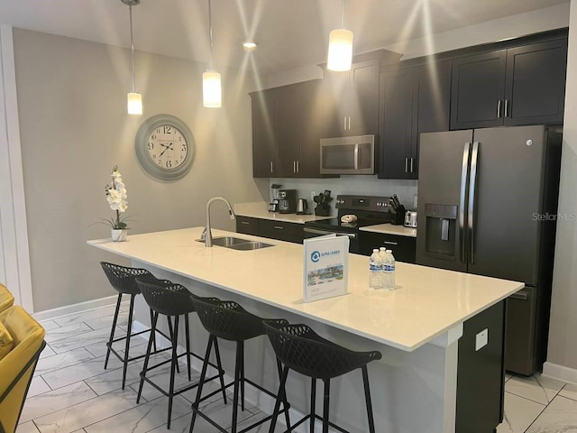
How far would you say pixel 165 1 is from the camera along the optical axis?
320cm

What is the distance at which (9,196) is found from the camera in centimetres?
382

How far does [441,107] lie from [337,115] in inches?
45.7

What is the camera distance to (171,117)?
4.79m

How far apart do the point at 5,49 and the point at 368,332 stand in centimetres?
398

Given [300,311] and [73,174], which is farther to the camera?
[73,174]

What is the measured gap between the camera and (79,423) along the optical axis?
2.49m

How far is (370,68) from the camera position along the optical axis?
416cm

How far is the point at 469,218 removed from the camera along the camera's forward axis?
3041 mm

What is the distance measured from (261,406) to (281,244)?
1.18 meters

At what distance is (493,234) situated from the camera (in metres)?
2.97

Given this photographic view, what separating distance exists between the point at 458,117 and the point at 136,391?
3.24 m

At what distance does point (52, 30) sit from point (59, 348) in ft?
9.15

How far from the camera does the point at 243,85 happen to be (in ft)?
18.0

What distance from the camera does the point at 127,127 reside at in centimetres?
448

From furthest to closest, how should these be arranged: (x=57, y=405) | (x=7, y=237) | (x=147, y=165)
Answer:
1. (x=147, y=165)
2. (x=7, y=237)
3. (x=57, y=405)

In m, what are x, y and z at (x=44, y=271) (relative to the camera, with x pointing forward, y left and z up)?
(4.07, 2.33, -0.53)

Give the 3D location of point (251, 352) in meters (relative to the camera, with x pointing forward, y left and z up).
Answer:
(2.62, 0.23, -0.84)

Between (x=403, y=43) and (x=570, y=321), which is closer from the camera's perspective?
(x=570, y=321)

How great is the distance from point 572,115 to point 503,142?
448mm

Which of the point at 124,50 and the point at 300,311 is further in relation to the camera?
the point at 124,50

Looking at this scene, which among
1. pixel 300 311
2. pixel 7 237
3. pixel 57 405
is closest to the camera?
pixel 300 311

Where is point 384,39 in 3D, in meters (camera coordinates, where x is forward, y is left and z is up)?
(4.09, -0.92, 1.70)
